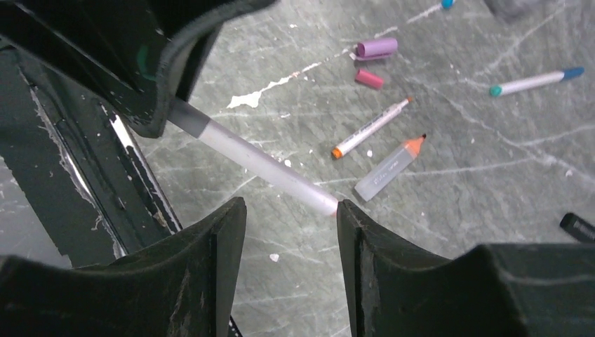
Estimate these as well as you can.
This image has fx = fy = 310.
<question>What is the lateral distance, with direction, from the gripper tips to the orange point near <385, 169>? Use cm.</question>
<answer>It's 10 cm to the right.</answer>
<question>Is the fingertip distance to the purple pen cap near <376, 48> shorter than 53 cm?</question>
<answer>yes</answer>
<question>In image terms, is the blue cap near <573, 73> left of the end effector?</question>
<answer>no</answer>
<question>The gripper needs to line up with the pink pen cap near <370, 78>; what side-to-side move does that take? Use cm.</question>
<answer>Close to 8 cm to the right.</answer>
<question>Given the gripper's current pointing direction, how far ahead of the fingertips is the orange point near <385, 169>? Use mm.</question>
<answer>That'd be 137 mm.</answer>
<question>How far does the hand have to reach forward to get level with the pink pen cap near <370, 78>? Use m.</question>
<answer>That'd be 0.21 m.</answer>
